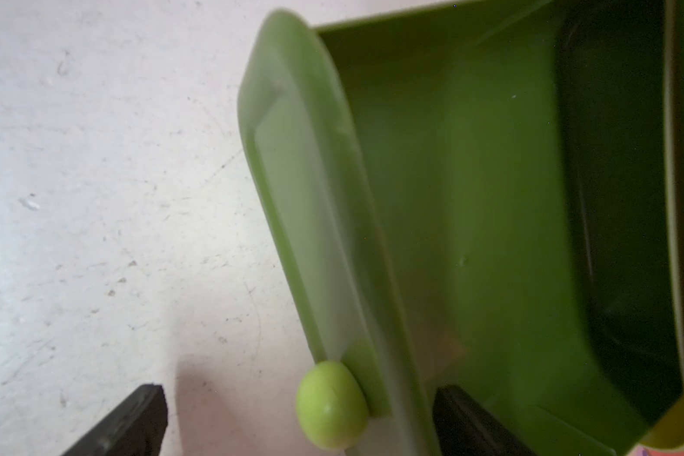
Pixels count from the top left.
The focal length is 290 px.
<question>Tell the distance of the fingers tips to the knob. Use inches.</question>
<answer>0.4 in</answer>
